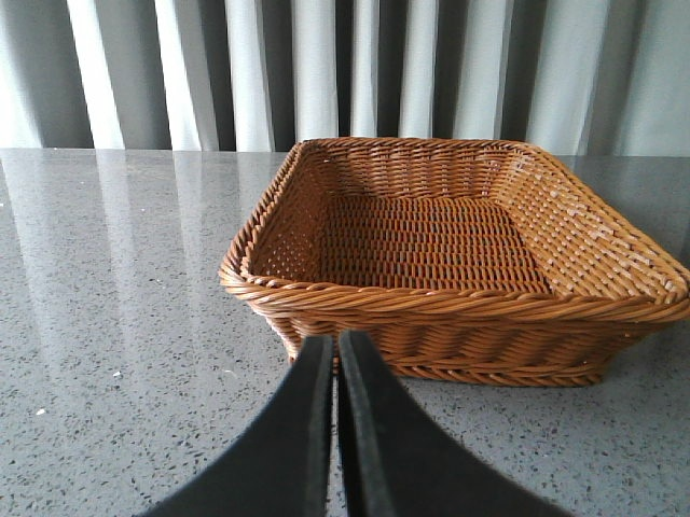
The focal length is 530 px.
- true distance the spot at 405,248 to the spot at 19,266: 31.2 centimetres
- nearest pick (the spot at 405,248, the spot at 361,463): the spot at 361,463
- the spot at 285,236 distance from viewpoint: 36.8 centimetres
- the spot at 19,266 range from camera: 43.0 centimetres
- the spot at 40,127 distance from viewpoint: 76.8 centimetres
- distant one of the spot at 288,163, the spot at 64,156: the spot at 64,156
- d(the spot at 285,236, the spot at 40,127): 58.5 centimetres
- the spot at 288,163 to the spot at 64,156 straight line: 43.1 centimetres
